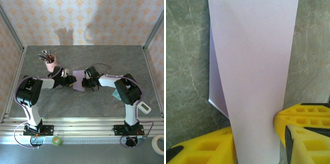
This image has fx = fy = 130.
Give the distance from the end effector fingertips to the sheet at column 256, row 68.
Around 5.3 cm to the sheet at column 256, row 68.
